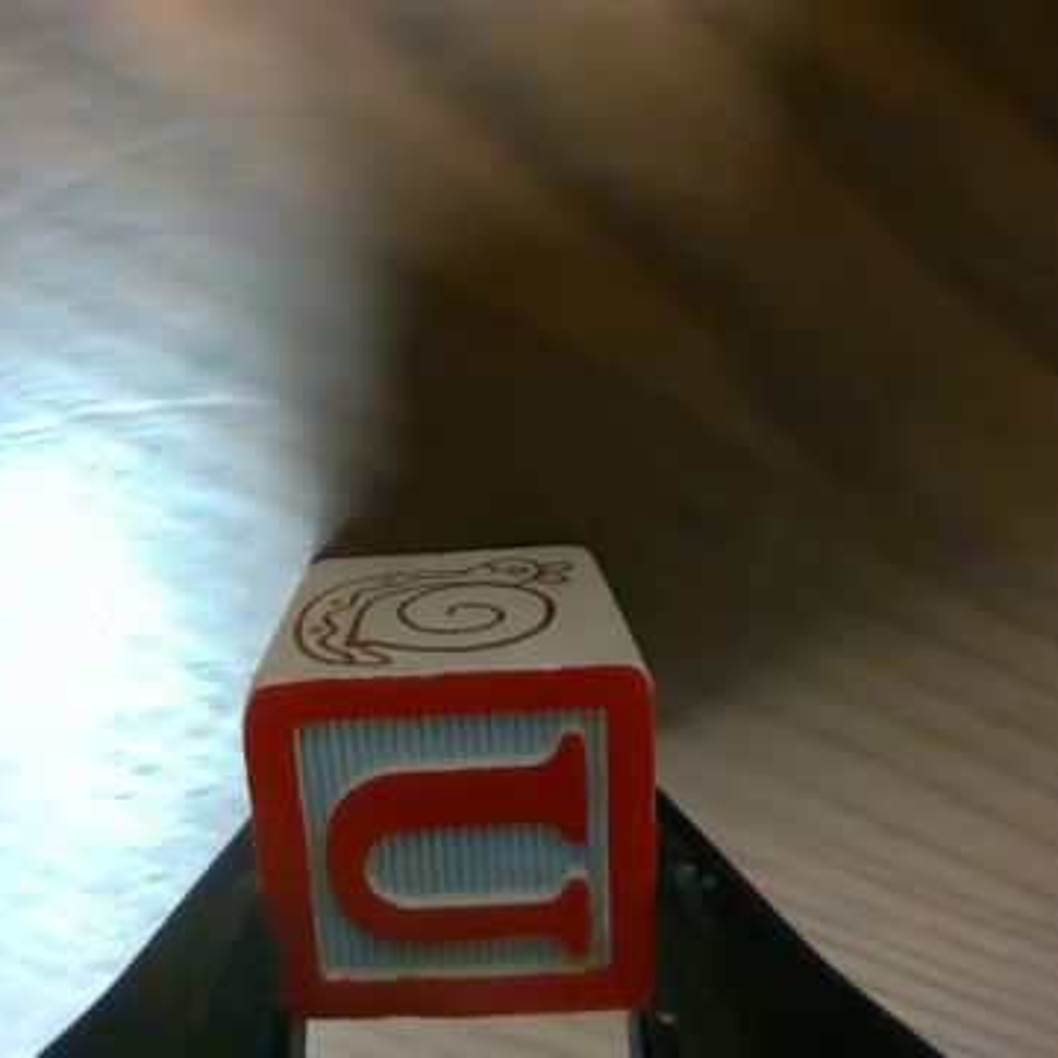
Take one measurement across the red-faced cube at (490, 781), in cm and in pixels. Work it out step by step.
Actual size ≈ 3.0 cm
Edges: (252, 789), (652, 776)
Size in the image = √((652 − 252)² + (789 − 776)²) = 400 px
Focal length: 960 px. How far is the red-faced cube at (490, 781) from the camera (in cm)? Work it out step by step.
Distance from the camera = focal length × actual size ÷ size in the image = 960 × 3.0 ÷ 400 = 7.2 cm
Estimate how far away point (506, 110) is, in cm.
8.2
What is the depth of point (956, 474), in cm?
9.6
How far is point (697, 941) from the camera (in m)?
0.066
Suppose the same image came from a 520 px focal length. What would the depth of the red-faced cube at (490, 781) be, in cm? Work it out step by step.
Distance from the camera = focal length × actual size ÷ size in the image = 520 × 3.0 ÷ 400 = 3.9 cm
